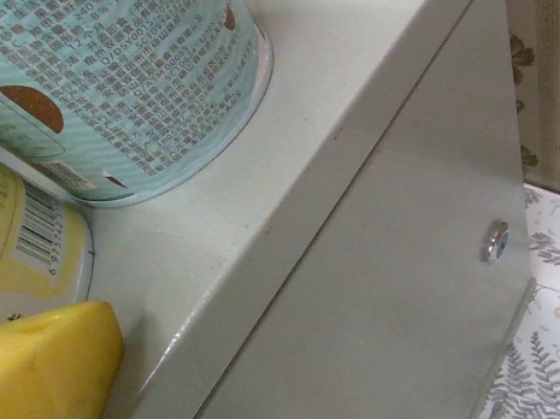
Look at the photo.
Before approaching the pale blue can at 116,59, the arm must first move 0.05 meters left and 0.05 meters up.
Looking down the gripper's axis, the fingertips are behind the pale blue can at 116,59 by 0.02 meters.
